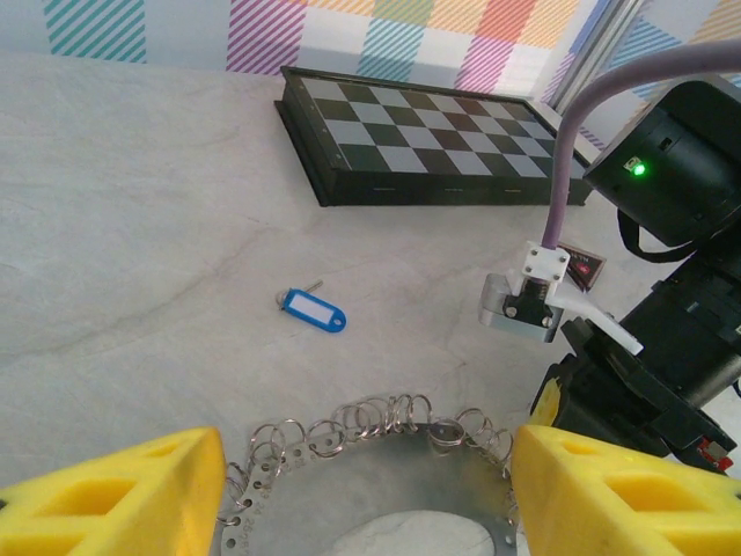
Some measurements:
Which side of the gripper, from the camera's view, would an incorrect description put the blue tag at (307, 307) on, left or right?
=> Right
From the camera's view, which side of the gripper is the blue tag at (307, 307) not on, left or right?
=> Right
